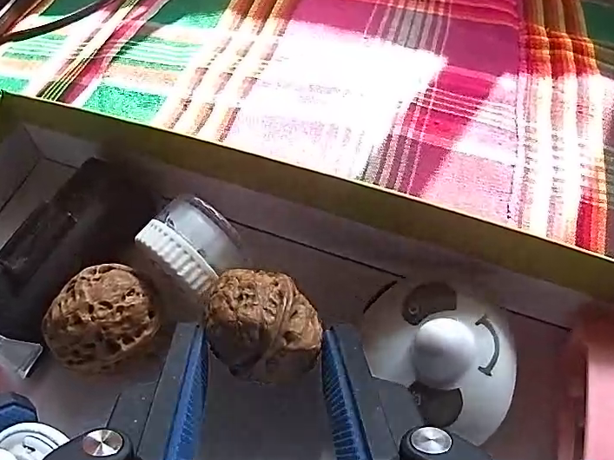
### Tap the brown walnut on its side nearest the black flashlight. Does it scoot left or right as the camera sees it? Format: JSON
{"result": "right"}

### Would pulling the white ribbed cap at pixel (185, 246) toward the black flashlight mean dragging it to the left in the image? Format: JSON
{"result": "yes"}

